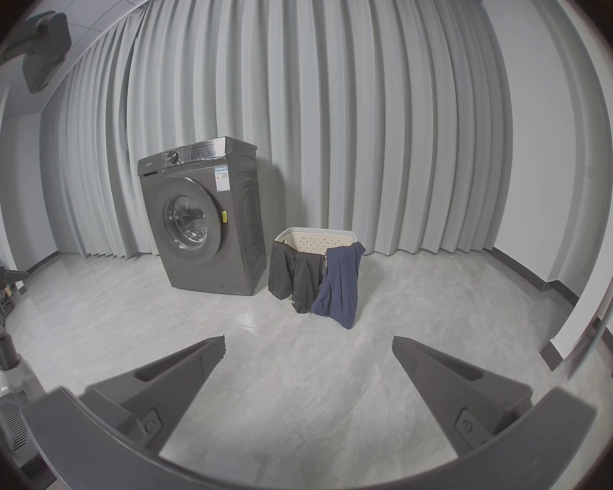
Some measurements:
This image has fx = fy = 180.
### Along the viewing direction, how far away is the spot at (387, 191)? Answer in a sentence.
The spot at (387, 191) sits 124.0 centimeters from the camera.

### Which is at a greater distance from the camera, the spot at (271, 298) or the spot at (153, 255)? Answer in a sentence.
Between the spot at (271, 298) and the spot at (153, 255), the object deeper in the scene is the spot at (153, 255).

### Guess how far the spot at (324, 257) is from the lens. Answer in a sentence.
The distance between the camera and the spot at (324, 257) comes out to 76.2 centimeters.

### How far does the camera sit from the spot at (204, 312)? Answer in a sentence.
The distance between the lens and the spot at (204, 312) is 85.6 centimeters.

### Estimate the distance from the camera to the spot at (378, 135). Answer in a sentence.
As far as I can tell, the spot at (378, 135) is 106.5 centimeters from the camera.

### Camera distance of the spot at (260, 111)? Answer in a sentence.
The spot at (260, 111) is at a depth of 103.7 centimeters.

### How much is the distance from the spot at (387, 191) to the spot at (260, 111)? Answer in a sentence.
distance from the spot at (387, 191) to the spot at (260, 111) is roughly 105.7 centimeters

